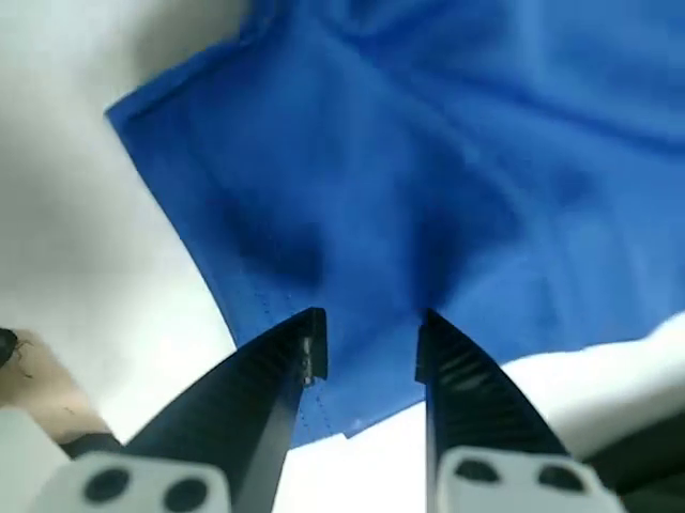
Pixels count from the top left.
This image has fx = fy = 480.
**What is the distance between the camera and the blue cloth @ (429, 159) (cm)? Roughly is fine. Format: JSON**
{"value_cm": 12}

**Depth estimate for the spot at (56, 284), please. I need it in cm. Roughly is fine. Format: JSON**
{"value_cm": 13}

**Does the spot at (134, 405) lie beyond 7 cm of the camera? Format: JSON**
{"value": true}

**what depth is the spot at (400, 48) at
I need it in cm. Roughly is fine. Format: JSON**
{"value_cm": 12}

**Need depth of the spot at (538, 47) from the camera. I need it in cm. Roughly is fine. Format: JSON**
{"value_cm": 12}

**How far from the spot at (400, 48) is the blue cloth @ (429, 159) (cm)? Roughly is fine. Format: JSON**
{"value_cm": 3}

**At what distance from the camera does the spot at (86, 270) appear (cm)? Roughly is fine. Format: JSON**
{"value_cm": 13}

